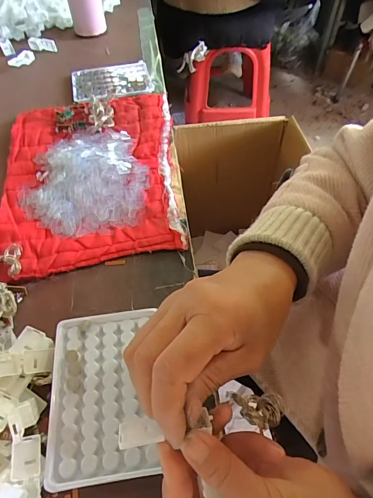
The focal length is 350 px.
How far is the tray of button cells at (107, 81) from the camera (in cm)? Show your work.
Edges: (71, 87), (150, 77)
Real span: about 13.6 cm
Apparent span = sqrt((150 - 71)^2 + (87 - 77)^2) = 80 px
Distance from the camera = focal length * real span / apparent span = 350 * 13.6 / 80 = 59.5 cm
